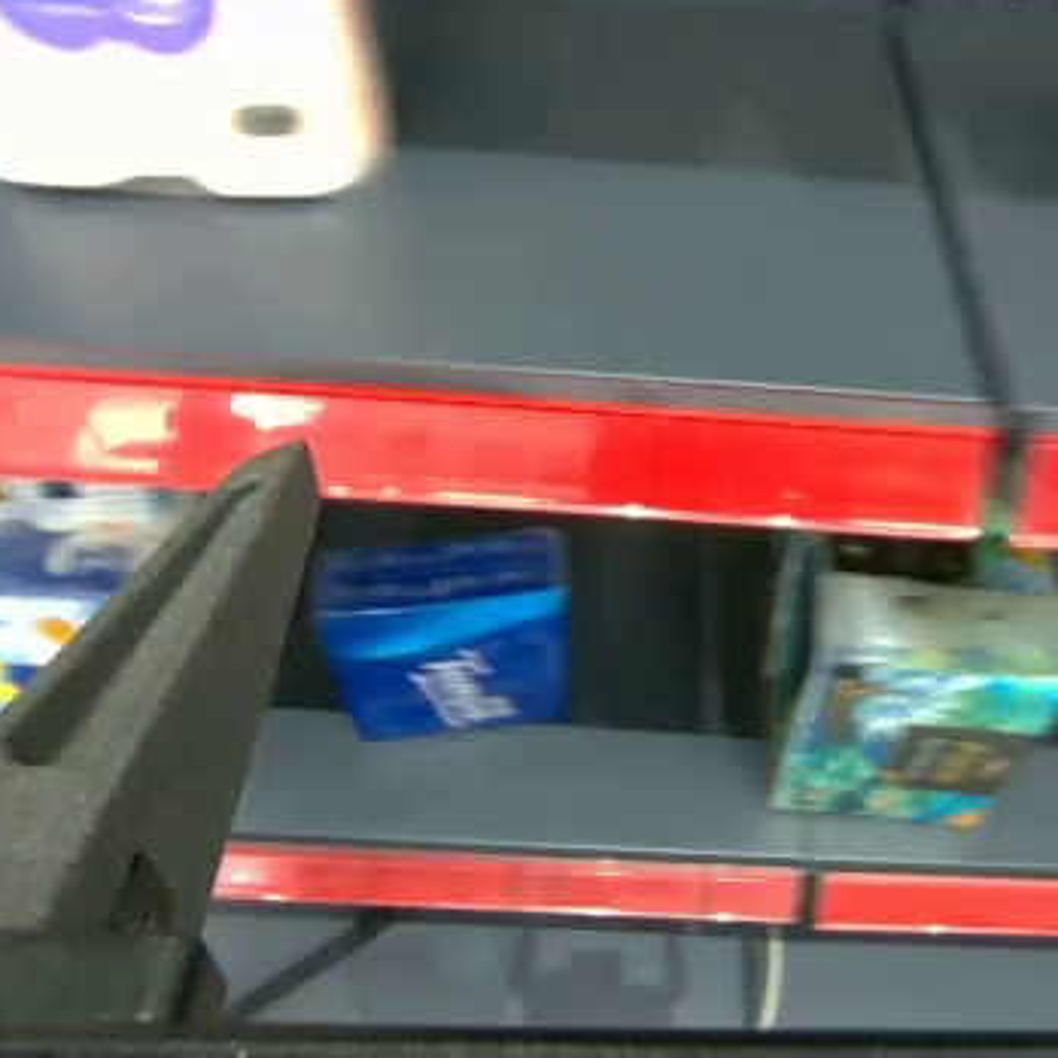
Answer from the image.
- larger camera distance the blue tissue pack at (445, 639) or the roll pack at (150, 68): the blue tissue pack
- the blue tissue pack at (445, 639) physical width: 14.7 centimetres
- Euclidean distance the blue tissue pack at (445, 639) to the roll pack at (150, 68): 36.4 centimetres
